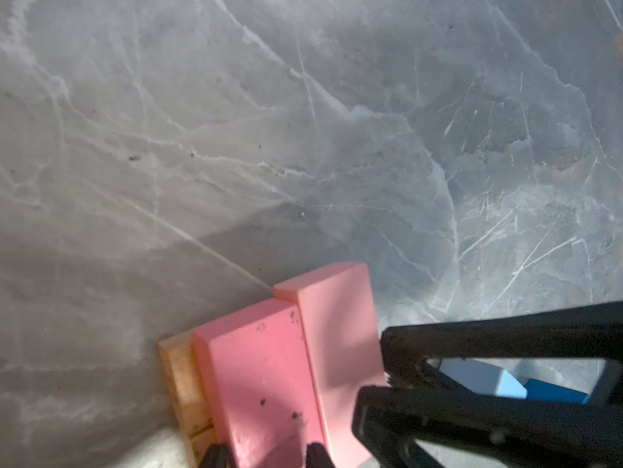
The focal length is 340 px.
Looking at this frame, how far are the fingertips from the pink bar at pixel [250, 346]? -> It measures 3.2 centimeters.
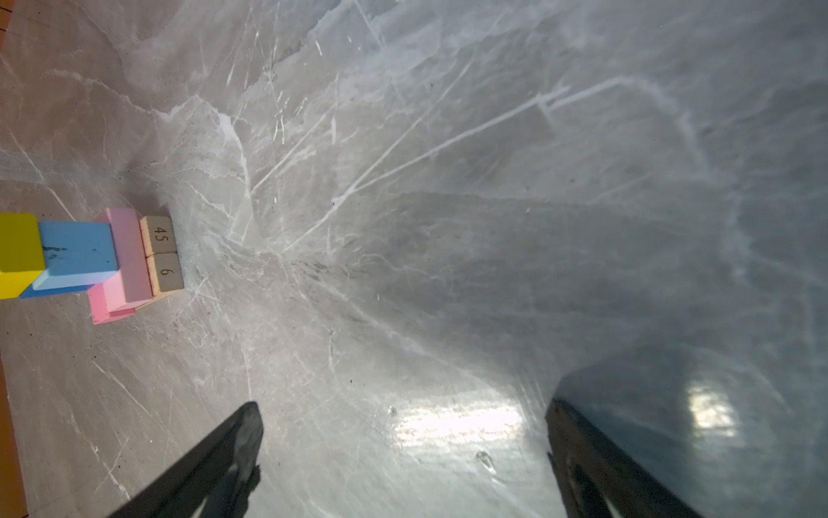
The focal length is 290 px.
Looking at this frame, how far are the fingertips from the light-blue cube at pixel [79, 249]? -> It measures 20.9 centimeters.
